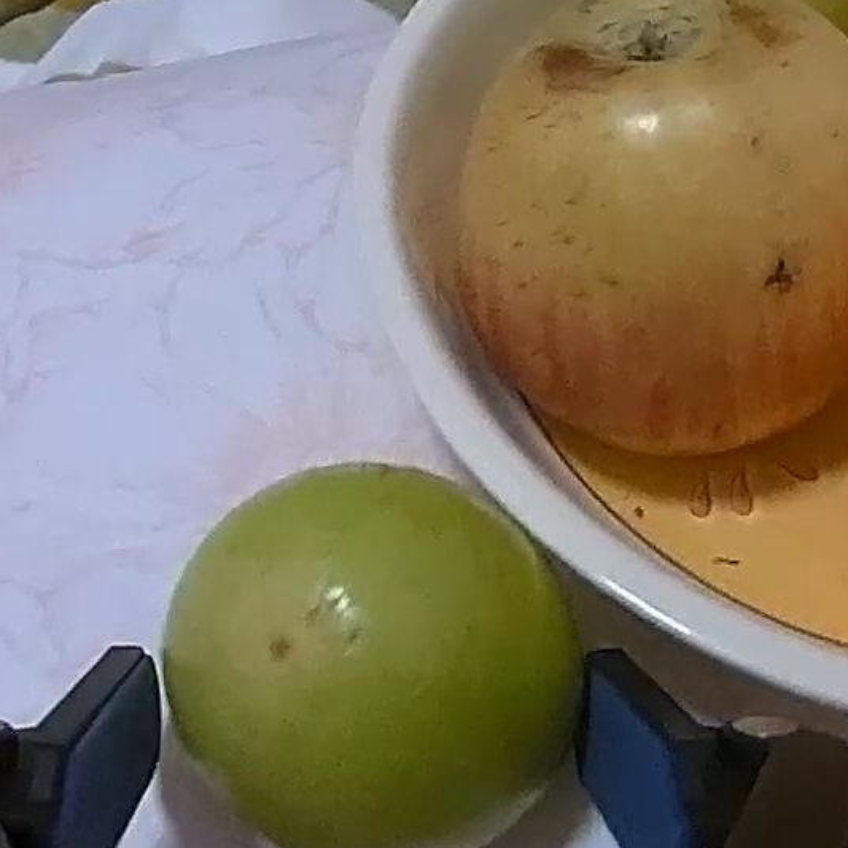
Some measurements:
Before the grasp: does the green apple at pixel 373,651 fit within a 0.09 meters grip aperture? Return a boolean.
True
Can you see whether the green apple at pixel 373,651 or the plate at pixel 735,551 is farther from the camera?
The plate.
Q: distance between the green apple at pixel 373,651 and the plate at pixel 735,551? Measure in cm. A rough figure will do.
8 centimeters.
